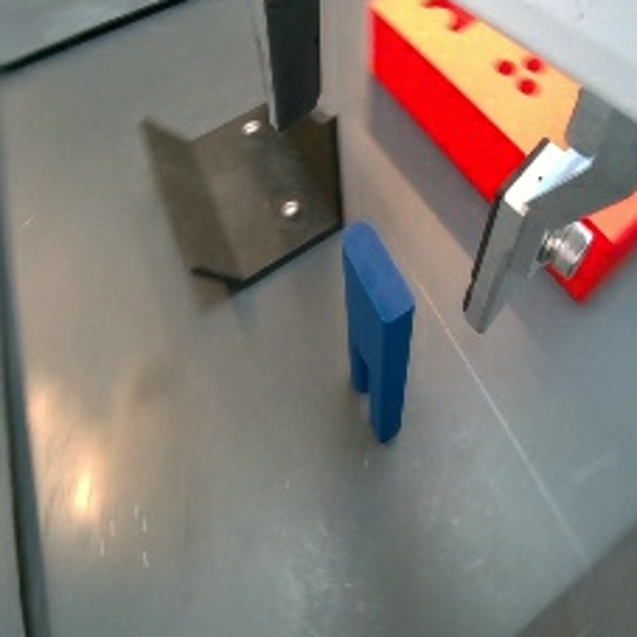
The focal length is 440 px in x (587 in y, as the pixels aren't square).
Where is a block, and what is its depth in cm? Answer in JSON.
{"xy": [380, 304], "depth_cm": 16.9}
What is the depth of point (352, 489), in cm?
23.7
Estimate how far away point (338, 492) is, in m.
0.237
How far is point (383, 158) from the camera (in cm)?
34.4
